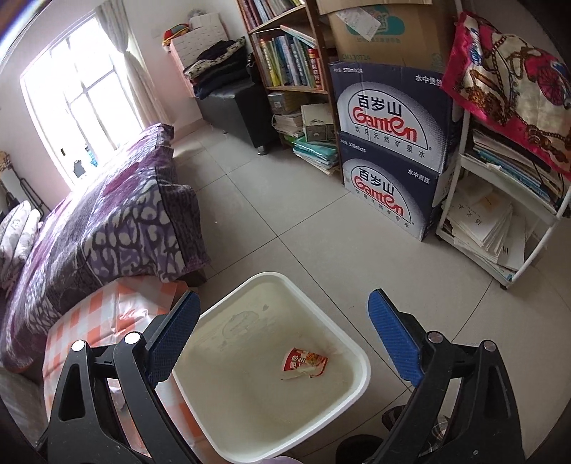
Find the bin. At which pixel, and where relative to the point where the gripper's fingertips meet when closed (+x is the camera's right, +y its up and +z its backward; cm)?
(360, 357), offset (8.4, -10.3, -8.0)

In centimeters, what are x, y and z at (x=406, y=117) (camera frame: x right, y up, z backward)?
(27.6, 26.5, -39.7)

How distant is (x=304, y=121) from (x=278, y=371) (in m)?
0.778

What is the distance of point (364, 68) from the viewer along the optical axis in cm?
39.9

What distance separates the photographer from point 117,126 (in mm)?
1670

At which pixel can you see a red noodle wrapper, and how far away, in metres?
[305, 362], 0.402 metres

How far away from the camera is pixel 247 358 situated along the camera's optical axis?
0.411m

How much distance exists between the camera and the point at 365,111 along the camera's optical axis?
49.5 centimetres

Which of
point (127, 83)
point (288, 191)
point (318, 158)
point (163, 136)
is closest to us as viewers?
point (318, 158)

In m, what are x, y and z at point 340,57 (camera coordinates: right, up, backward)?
(0.158, 0.502, -0.465)

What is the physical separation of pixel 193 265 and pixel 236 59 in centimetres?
156.6

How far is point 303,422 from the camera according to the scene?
331 mm

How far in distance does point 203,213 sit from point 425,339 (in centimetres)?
98.0

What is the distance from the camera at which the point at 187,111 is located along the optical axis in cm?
193.0

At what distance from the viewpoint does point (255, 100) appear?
915mm

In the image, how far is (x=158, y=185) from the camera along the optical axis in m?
0.492

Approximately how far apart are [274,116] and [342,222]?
65.6cm

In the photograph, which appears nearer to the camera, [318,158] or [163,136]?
[318,158]

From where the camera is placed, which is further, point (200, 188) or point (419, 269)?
point (200, 188)
